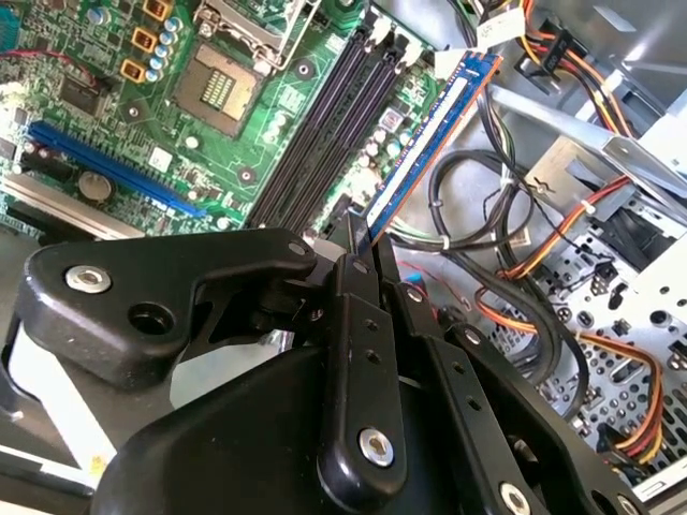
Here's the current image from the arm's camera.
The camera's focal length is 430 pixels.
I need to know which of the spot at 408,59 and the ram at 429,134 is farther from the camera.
The spot at 408,59 sits farther back.

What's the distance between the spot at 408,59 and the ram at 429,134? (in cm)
Around 10.5cm, point to point.

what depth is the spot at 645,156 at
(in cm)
Estimated at 13.5cm.

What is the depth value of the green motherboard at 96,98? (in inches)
Around 9.9in.

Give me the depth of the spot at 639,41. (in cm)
Depth: 19.3cm.

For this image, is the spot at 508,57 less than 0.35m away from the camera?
Yes

